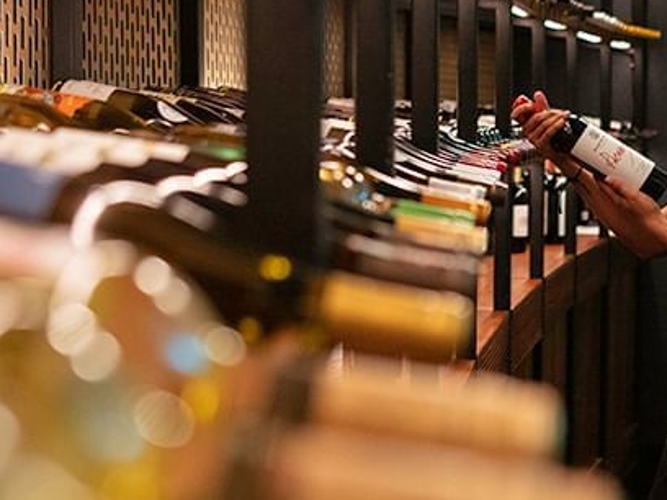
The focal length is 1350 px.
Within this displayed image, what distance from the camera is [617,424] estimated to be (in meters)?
5.97

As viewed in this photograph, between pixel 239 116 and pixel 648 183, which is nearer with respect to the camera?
pixel 239 116

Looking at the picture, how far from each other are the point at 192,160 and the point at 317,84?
0.40 ft

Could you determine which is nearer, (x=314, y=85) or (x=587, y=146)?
(x=314, y=85)

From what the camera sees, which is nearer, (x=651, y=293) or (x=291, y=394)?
(x=291, y=394)

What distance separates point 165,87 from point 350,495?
2353 millimetres

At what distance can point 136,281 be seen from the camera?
1.49ft

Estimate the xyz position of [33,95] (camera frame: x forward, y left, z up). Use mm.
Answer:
(1301, 293, 151)

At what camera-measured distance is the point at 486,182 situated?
1.69 meters

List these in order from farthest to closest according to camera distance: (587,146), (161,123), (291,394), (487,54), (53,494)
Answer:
(487,54) > (587,146) > (161,123) > (291,394) > (53,494)

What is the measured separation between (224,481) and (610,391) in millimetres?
5502

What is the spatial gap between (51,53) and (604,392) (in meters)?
3.92

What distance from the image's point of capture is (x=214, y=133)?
1.22 m

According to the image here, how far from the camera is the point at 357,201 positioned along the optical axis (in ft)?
3.59

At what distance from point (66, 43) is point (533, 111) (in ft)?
3.02

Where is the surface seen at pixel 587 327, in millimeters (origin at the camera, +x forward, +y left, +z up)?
(5103, -940, -286)

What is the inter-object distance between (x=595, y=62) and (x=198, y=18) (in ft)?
14.5

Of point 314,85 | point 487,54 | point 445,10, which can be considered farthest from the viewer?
point 487,54

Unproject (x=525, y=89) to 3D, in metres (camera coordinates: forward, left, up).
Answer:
(6.57, -0.92, 0.78)

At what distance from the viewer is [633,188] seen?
2.73m

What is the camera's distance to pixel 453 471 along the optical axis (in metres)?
0.44

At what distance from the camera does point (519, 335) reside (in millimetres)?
3267

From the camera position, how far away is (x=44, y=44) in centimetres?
219
